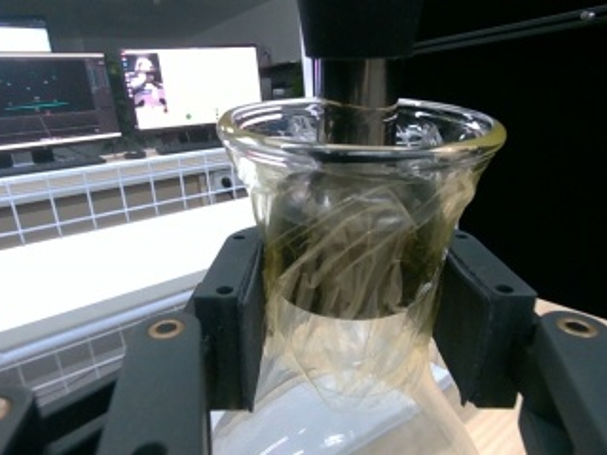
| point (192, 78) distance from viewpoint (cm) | 186 |
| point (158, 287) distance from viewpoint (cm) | 22 |
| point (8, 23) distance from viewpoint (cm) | 348 |
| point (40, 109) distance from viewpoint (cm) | 159 |
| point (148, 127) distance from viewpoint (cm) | 188 |
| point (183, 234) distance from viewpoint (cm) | 31 |
